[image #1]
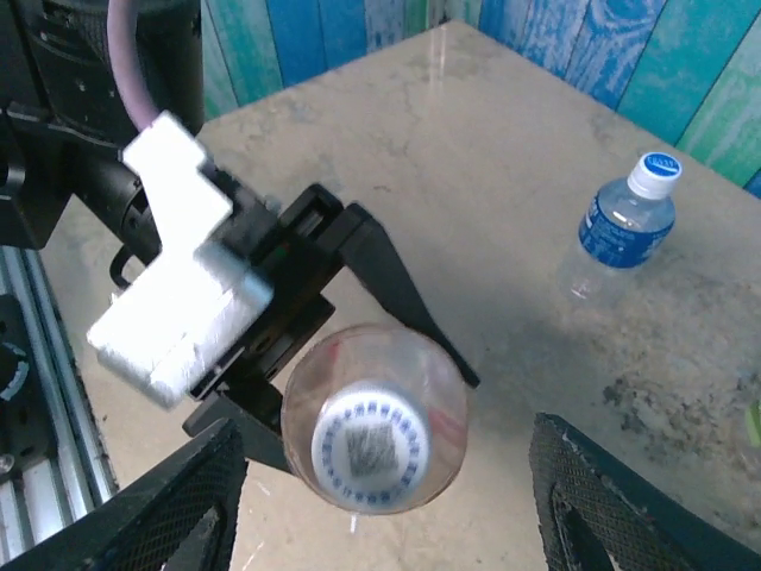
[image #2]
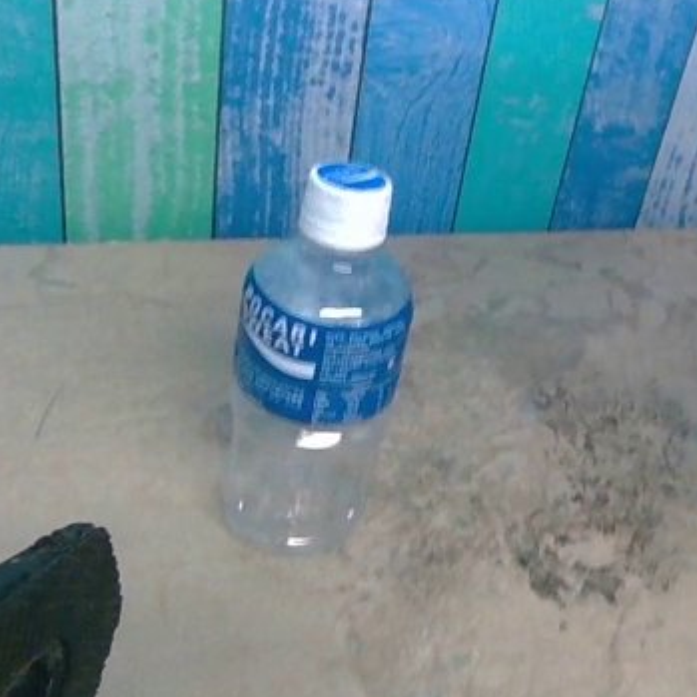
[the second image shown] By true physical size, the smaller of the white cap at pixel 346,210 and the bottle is the white cap.
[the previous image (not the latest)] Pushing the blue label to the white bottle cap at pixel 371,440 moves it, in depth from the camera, closer
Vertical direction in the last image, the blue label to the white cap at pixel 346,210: up.
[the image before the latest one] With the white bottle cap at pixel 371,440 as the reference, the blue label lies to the right in the picture.
